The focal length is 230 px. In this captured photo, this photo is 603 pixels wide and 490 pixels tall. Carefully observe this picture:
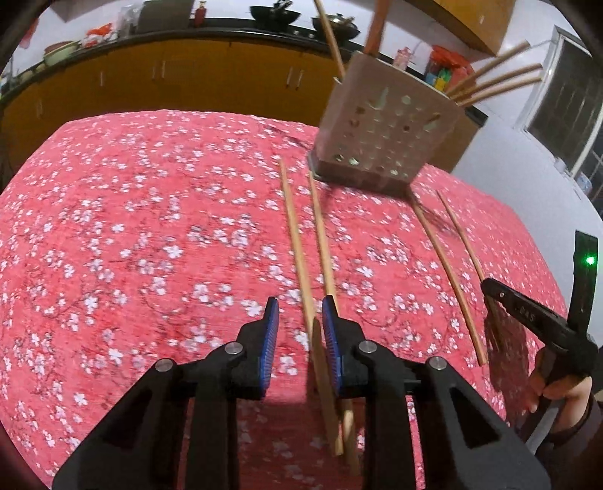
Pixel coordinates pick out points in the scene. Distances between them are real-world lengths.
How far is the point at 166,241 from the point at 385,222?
20.5 centimetres

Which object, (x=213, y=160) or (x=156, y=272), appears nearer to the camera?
(x=156, y=272)

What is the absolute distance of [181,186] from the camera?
18.6 cm

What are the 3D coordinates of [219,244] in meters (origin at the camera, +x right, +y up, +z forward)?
(-0.059, 0.000, 0.161)

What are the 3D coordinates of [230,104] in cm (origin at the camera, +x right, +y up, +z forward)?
(-39.4, 79.1, 109.4)

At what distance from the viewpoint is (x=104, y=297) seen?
0.108 m

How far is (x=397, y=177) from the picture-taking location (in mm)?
252

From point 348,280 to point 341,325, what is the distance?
8.1cm

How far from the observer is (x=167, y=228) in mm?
155

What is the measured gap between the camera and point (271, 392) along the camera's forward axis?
109mm

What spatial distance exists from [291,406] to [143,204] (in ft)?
0.610

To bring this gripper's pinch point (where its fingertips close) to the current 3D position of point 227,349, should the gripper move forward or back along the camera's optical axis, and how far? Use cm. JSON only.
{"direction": "back", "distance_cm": 5.3}

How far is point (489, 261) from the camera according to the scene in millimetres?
259

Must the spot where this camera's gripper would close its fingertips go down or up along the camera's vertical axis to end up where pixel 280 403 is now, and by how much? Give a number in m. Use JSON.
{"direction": "down", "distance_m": 0.052}

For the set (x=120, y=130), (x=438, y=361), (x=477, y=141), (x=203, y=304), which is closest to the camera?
(x=438, y=361)

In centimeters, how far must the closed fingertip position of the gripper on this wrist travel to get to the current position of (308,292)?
2.6

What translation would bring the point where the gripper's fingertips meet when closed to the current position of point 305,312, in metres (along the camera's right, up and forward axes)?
(0.003, -0.009, 0.016)

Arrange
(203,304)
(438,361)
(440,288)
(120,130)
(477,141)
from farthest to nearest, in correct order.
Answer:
1. (477,141)
2. (120,130)
3. (440,288)
4. (203,304)
5. (438,361)

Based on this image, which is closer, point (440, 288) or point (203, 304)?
point (203, 304)

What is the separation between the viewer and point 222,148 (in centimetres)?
23.9

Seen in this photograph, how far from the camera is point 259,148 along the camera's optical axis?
0.256 m

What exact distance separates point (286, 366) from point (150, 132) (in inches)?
12.04

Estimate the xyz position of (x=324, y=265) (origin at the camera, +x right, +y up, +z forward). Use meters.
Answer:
(0.018, -0.015, 0.171)

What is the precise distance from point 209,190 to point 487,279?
0.318 m

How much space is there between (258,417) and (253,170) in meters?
0.214

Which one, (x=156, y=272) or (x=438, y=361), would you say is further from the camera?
(x=156, y=272)

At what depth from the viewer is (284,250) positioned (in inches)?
6.82
